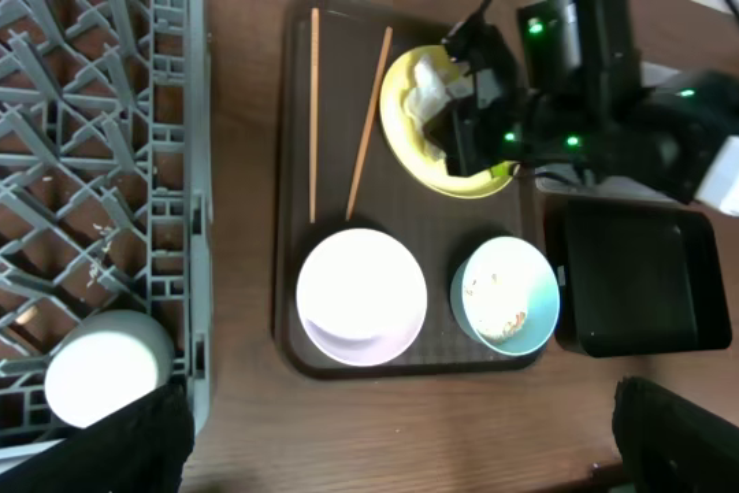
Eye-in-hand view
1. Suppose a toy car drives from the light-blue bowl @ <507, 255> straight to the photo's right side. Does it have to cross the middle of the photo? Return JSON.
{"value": "no"}
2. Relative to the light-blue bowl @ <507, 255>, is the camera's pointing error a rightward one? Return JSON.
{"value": "no"}
